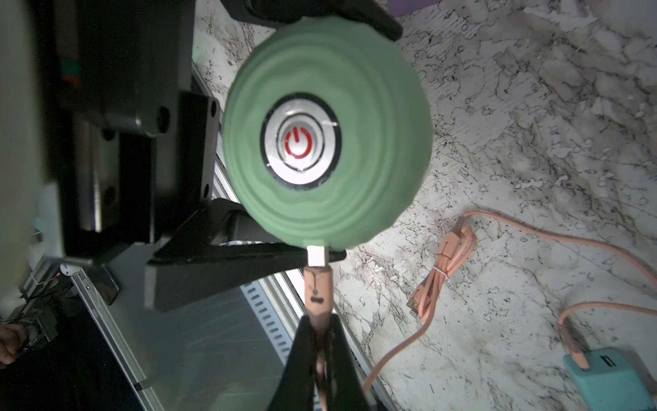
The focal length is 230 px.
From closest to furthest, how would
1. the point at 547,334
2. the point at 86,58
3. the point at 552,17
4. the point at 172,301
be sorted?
1. the point at 86,58
2. the point at 172,301
3. the point at 552,17
4. the point at 547,334

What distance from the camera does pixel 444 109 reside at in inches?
8.69

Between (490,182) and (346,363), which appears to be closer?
(346,363)

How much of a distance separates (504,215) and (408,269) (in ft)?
0.342

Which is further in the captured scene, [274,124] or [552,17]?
[552,17]

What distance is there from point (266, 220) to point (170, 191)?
5.1 centimetres

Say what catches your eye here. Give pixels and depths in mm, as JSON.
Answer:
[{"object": "pink connector", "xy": [318, 281], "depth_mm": 85}, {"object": "mint-green grinder", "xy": [326, 142], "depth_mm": 72}]

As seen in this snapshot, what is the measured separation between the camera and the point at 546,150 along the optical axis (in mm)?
200

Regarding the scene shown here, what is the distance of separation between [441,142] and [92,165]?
0.249 metres

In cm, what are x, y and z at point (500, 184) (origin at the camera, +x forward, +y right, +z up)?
(21.6, 17.0, 1.3)

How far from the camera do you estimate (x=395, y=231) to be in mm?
257

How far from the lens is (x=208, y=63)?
0.303 meters

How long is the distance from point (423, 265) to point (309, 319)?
0.205 m

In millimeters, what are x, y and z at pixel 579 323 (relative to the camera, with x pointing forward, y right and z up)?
(215, 242, -108)

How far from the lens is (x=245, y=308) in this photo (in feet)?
1.171

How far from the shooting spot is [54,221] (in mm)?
66

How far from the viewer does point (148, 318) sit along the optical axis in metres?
0.453

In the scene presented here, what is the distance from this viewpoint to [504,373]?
0.245m
